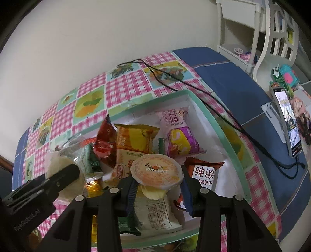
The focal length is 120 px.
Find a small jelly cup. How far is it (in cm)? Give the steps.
Location: (156, 171)
Edges: (131, 165), (183, 177)
Apparent size = sqrt((183 - 131)^2 + (177 - 165)^2) = 53 px
Real size ≈ 4.8 cm
Distance = focal length * real size / apparent size = 120 * 4.8 / 53 = 10.9 cm
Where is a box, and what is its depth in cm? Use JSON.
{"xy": [215, 128], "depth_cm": 18.5}
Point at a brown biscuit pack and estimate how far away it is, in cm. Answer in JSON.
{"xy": [204, 173], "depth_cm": 15.0}
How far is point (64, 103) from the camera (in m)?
0.348
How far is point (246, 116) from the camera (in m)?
0.208
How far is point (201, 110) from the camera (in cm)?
21.1
